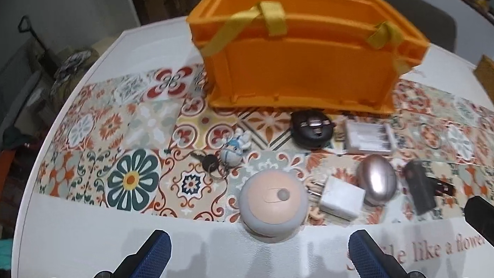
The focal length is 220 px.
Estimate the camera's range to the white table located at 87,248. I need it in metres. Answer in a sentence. From the viewpoint of this photo, the white table located at 87,248 is 0.211 m away.
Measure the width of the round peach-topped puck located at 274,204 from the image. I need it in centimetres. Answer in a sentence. The real-world width of the round peach-topped puck located at 274,204 is close to 7.0 cm.
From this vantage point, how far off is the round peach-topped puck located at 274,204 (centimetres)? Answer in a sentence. The camera is separated from the round peach-topped puck located at 274,204 by 20.5 cm.
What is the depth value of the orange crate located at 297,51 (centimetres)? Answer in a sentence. From the lens, the orange crate located at 297,51 is about 21.6 cm away.
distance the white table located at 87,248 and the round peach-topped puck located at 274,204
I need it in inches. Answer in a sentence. The estimated distance from the round peach-topped puck located at 274,204 to the white table located at 87,248 is 10.3 in.
